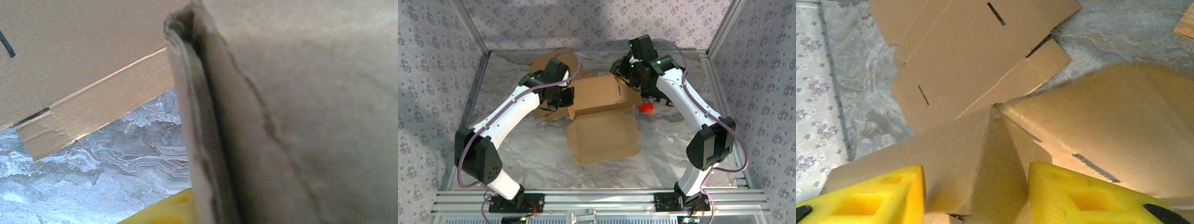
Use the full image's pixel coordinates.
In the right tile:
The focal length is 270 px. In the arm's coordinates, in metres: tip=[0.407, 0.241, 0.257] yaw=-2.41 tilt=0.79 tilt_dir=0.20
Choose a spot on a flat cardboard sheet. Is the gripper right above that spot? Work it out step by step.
Flat cardboard sheet: pixel (966, 25)
Going straight down, the gripper lands at: (976, 176)
Error right in the image: about -0.204 m
Error up in the image: about 0.085 m
Image right, in the arm's axes = (cos(yaw), sin(yaw)) = (cos(-2.41), sin(-2.41)) = (-0.744, -0.668)
Image up, in the arm's axes = (-sin(yaw), cos(yaw)) = (0.668, -0.744)
Move = error right * image right + error up * image up = -0.204 * (-0.744, -0.668) + 0.085 * (0.668, -0.744) = (0.209, 0.073) m
Goal = tip + move = (0.407, 0.241) + (0.209, 0.073) = (0.616, 0.314) m
Length of the move = sqrt(0.209^2 + 0.073^2) = 0.221 m
Lined up (within 0.02 m)? 0.221 >= 0.02, so no
